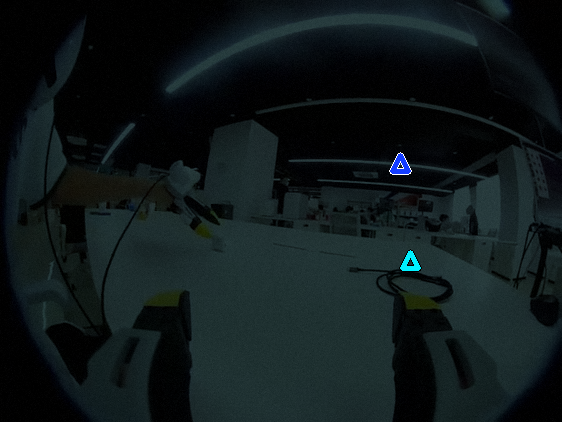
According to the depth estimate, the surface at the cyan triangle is 52 centimeters from the camera.
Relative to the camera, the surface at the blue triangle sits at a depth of 443 centimeters.
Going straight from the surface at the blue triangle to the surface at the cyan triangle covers 497 centimeters.
